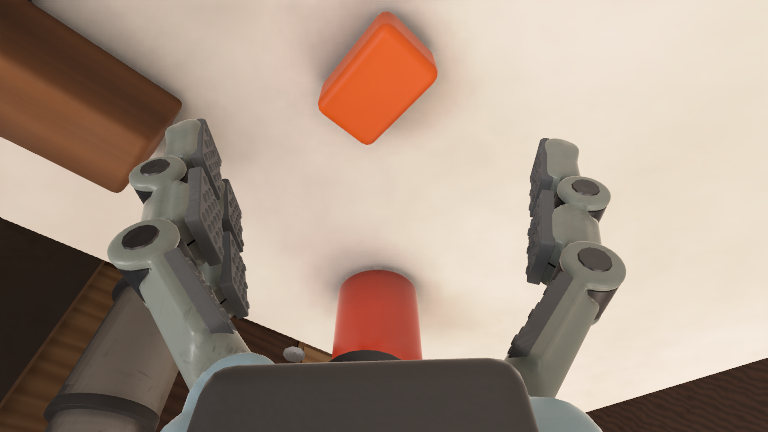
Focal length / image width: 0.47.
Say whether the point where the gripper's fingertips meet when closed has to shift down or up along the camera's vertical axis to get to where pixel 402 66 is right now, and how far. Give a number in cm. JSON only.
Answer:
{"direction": "up", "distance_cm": 5.5}

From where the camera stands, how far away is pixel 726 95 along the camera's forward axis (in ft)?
0.760

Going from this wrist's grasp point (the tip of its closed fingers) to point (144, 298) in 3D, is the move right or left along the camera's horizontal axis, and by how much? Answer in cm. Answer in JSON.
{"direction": "left", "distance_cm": 5.1}

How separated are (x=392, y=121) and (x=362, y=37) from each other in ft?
0.150

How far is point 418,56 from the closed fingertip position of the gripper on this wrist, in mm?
74

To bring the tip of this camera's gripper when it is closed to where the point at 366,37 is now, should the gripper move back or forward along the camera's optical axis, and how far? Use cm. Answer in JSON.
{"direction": "forward", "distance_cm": 4.3}

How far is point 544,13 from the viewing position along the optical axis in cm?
20.0

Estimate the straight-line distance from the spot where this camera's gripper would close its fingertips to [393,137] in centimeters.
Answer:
11.1

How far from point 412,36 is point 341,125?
0.060 metres

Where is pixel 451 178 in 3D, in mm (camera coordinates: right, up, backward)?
(49, 27, -273)

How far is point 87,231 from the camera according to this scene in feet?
1.007

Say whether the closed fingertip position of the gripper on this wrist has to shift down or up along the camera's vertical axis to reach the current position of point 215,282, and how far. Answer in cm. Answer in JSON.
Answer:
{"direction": "down", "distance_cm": 4.0}

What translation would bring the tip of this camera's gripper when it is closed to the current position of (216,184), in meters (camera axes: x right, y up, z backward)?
(-0.053, -0.010, 0.021)

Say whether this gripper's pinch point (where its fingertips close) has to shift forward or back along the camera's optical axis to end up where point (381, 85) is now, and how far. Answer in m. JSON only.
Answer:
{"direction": "forward", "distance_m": 0.048}

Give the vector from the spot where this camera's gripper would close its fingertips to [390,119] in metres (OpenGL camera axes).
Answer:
(0.005, 0.033, -0.062)

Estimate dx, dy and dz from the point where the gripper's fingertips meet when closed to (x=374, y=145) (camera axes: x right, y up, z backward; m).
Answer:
(-0.005, 0.028, -0.110)

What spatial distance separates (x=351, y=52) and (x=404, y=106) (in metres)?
0.040

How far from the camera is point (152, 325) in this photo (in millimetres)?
591

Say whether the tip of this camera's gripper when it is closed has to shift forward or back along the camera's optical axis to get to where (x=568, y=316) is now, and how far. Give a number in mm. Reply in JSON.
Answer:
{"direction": "back", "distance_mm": 62}

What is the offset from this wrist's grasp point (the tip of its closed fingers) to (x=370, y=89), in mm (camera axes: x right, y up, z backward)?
(-5, 46, -50)
